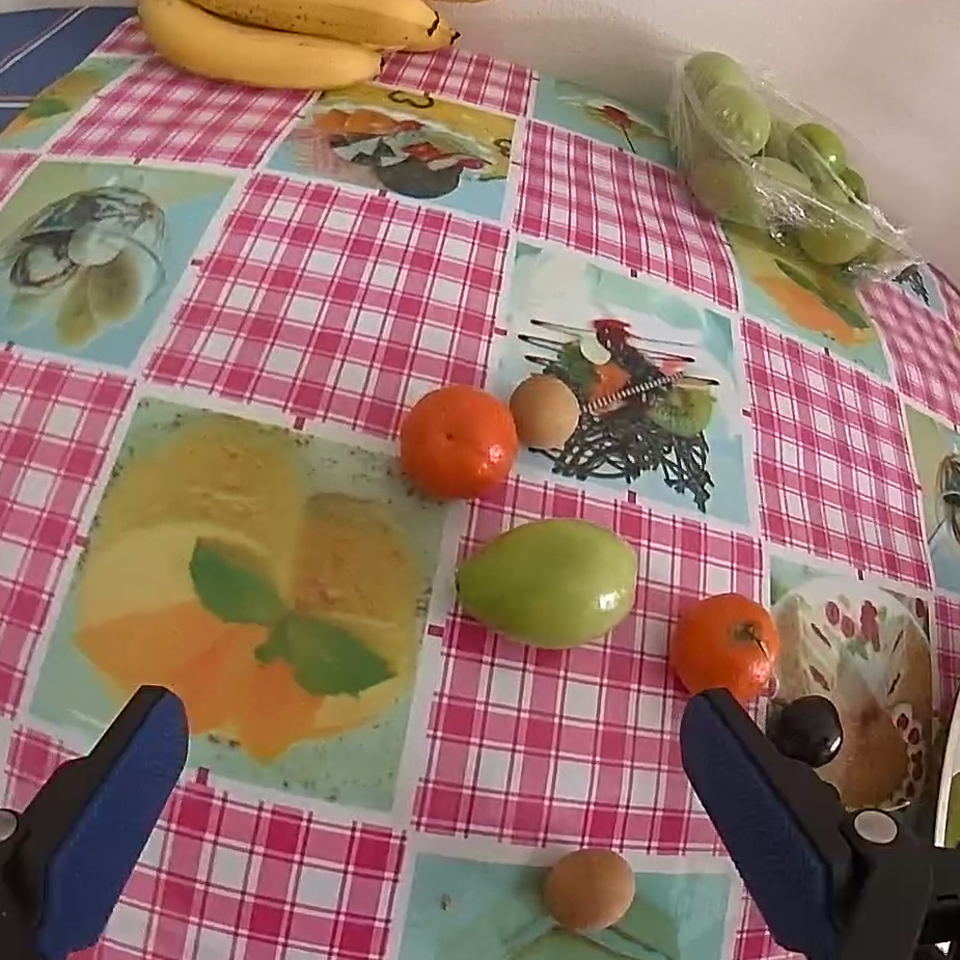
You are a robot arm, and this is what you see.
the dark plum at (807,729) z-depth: 7.4 inches
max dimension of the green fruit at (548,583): 2.1 inches
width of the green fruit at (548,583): 1.5 inches
